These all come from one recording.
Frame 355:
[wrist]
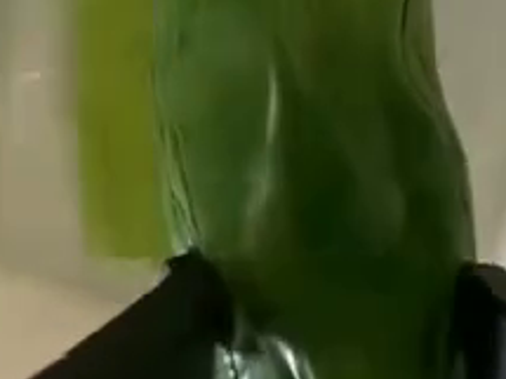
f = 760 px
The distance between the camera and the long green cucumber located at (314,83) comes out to 9.2 centimeters.
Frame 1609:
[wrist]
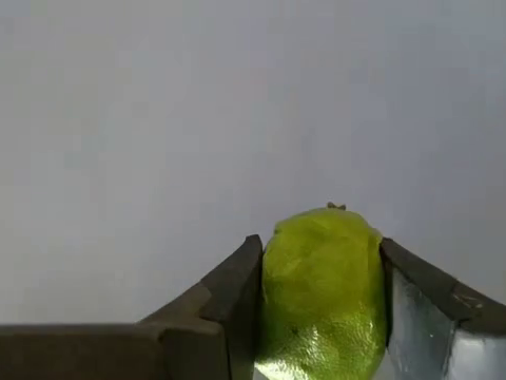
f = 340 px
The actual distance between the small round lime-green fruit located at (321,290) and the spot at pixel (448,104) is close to 12.2 centimeters.
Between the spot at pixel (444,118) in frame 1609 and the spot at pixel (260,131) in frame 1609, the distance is 8.7 centimeters.
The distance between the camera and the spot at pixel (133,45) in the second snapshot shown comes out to 16.2 centimeters.
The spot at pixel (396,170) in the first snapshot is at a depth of 9.4 centimeters.
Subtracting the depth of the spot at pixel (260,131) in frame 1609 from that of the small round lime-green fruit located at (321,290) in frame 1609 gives -7.1 centimeters.
